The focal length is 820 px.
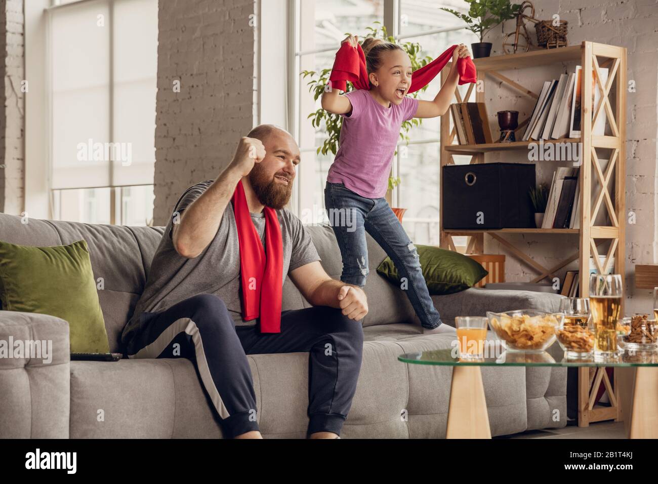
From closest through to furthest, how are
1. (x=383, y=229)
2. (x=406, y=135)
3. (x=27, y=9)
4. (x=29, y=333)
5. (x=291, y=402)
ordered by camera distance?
(x=29, y=333) < (x=291, y=402) < (x=383, y=229) < (x=406, y=135) < (x=27, y=9)

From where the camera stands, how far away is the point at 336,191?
3256 millimetres

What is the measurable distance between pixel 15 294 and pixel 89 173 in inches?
193

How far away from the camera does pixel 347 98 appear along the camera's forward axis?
3.16 metres

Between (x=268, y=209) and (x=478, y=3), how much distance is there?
2.21m

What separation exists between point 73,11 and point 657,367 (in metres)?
6.37

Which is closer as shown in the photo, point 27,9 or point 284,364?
point 284,364

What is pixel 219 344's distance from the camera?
204 centimetres

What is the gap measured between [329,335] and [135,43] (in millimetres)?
4851

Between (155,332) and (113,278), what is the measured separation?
42 centimetres

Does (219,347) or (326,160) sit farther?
(326,160)

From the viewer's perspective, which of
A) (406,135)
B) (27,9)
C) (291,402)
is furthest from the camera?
(27,9)

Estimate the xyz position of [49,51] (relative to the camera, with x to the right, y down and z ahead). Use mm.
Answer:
(-2459, -1678, 7188)

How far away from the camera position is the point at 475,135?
408cm

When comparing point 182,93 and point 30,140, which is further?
point 30,140

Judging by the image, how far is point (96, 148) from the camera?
708cm

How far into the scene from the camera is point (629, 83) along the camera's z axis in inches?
149

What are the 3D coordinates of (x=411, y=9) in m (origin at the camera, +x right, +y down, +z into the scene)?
(0.50, -1.40, 4.94)

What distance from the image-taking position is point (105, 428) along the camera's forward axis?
1.96 m

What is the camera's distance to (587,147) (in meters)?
3.58

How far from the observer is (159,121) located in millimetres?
6016

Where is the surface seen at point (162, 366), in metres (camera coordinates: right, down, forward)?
(-0.43, 0.32, 2.12)
